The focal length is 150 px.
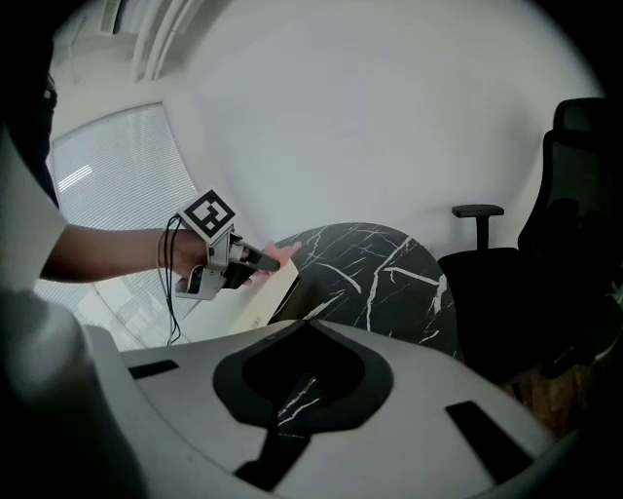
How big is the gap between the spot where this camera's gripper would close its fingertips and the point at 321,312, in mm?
151

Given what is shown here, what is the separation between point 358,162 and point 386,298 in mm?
662

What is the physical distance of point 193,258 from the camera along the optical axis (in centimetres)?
17.3

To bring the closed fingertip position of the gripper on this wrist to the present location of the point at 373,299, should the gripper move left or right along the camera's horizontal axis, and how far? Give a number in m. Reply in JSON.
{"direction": "right", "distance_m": 0.106}

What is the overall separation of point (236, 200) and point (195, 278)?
134.6cm

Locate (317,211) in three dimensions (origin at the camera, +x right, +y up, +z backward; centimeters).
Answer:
(3.9, 23.2, -90.8)

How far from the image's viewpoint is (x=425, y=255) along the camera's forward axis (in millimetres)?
242

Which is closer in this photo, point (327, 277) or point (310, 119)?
point (327, 277)

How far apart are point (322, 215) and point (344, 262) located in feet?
1.999

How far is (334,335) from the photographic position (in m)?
0.079

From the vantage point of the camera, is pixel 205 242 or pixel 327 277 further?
pixel 327 277

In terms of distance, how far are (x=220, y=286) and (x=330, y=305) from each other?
0.622 ft

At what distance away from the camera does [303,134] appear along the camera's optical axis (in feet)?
2.241

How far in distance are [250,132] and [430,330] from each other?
1.256m

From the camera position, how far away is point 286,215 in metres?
1.070

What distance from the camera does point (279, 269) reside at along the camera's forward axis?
1.054 ft

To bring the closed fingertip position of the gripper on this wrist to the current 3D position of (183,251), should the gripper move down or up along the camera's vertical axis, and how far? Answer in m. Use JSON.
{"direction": "up", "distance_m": 0.047}

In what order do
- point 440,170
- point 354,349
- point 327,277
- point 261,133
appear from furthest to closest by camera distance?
point 261,133 → point 440,170 → point 327,277 → point 354,349

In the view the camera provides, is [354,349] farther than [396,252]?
No

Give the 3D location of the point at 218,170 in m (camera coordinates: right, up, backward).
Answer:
(-0.871, 0.728, -1.146)

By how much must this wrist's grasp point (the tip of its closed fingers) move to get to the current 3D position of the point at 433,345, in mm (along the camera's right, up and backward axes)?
(145, -58, -13)

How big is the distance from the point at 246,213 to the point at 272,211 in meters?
0.369

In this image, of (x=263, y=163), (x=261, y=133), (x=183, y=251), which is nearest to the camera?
(x=183, y=251)

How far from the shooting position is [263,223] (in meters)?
1.274

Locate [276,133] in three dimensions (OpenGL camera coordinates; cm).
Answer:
(-20.9, 69.0, -74.0)

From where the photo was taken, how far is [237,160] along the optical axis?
3.320 ft

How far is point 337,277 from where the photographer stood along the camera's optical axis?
309mm
